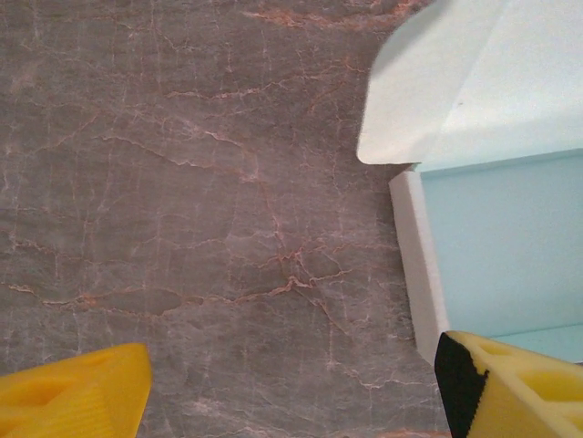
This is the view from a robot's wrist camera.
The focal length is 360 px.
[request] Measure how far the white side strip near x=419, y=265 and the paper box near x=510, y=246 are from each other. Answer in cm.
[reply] 6.6
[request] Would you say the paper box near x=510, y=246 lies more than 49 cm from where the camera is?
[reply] No
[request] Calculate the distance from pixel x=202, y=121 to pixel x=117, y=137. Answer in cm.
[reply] 5.4
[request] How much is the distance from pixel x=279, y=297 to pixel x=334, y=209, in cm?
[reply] 6.2
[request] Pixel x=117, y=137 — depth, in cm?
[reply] 22.0
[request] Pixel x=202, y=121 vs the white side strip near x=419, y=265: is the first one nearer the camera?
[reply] No
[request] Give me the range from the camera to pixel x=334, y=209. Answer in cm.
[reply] 21.5
